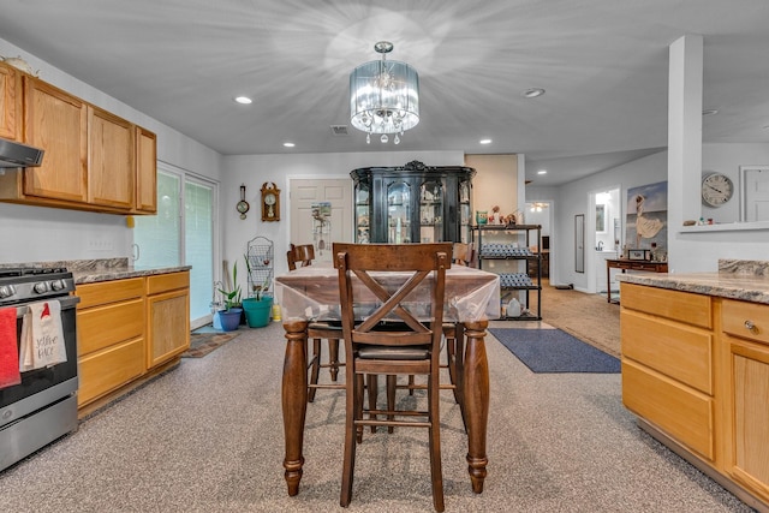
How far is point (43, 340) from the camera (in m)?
1.793
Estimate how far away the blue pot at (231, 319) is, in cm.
447.7
